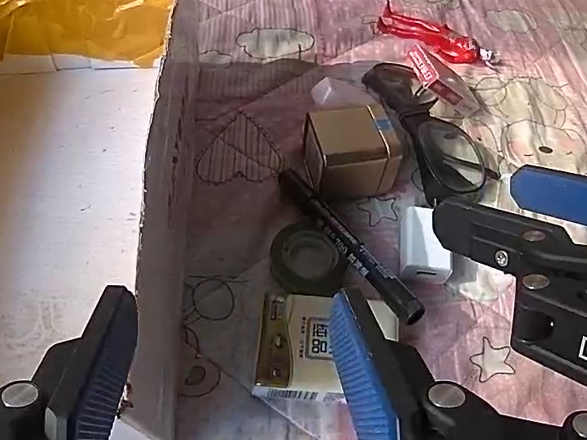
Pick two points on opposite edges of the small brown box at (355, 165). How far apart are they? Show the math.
Physical span ≈ 6.2 cm
Edges: (347, 105), (360, 199)
Span in the image = √((360 - 347)² + (199 - 105)²) = 95 px
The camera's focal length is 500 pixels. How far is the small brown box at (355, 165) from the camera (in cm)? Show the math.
Distance = focal length · physical span / span in the image = 500 · 6.2 / 95 = 32.6 cm
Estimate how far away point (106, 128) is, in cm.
37.7
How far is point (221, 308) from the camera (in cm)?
28.5
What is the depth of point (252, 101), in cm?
39.3
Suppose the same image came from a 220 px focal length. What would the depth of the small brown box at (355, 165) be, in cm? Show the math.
Distance = focal length · physical span / span in the image = 220 · 6.2 / 95 = 14.4 cm
